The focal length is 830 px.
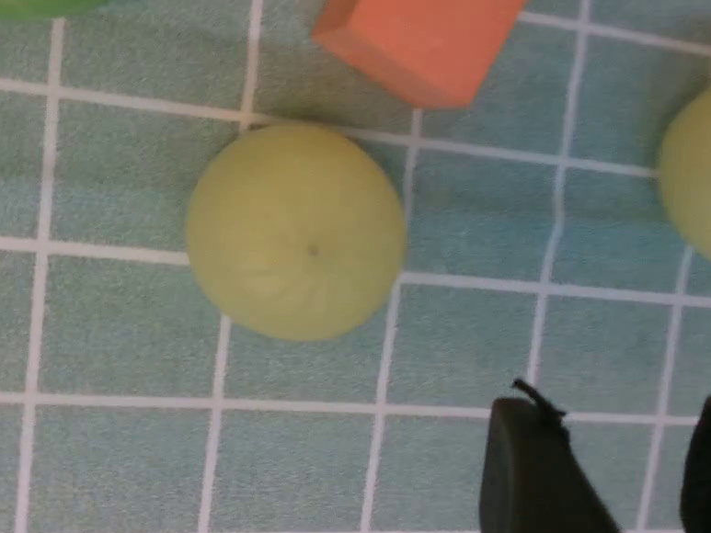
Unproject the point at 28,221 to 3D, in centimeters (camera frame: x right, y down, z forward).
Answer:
(-8.1, -1.1, 20.2)

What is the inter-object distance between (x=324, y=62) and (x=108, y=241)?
74 millimetres

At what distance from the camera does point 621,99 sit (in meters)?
0.254

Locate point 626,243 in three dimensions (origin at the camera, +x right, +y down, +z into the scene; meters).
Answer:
(0.083, -0.007, 0.261)

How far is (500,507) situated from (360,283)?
0.313 feet

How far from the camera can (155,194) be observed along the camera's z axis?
21.2 cm

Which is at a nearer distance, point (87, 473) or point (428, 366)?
point (87, 473)

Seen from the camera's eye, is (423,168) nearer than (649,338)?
Yes

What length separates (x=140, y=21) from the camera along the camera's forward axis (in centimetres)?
20.5

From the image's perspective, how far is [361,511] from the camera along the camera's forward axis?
0.807 ft

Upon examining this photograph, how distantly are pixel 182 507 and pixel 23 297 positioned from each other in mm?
73

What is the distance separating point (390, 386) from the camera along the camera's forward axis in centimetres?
24.2

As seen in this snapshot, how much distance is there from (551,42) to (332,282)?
10.7cm

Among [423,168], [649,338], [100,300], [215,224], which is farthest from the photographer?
[649,338]

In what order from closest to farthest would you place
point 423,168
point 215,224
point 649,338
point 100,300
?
point 215,224, point 100,300, point 423,168, point 649,338

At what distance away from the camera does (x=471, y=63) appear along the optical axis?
199mm

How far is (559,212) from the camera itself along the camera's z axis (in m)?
0.252

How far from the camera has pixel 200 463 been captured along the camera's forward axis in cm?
22.7

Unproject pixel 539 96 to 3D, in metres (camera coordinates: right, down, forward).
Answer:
(0.053, -0.049, 0.245)

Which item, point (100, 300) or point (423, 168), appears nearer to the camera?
point (100, 300)

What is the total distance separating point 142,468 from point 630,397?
6.01 inches

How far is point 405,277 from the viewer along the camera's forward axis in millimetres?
238

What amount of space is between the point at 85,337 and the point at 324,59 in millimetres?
97
